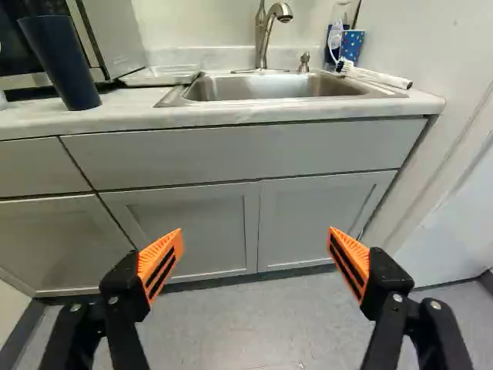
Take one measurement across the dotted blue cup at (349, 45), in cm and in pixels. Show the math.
True span ≈ 7.6 cm
Edges: (341, 45), (361, 47)
Span in pixels = √((361 - 341)² + (47 - 45)²) = 20 px
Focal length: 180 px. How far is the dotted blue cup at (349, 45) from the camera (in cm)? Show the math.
Depth = focal length × true span / span in pixels = 180 × 7.6 / 20 = 68.4 cm
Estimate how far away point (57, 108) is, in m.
0.427
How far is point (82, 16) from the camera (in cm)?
41.2
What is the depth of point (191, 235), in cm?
64.5
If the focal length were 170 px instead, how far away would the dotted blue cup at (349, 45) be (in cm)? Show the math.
Depth = focal length × true span / span in pixels = 170 × 7.6 / 20 = 64.6 cm
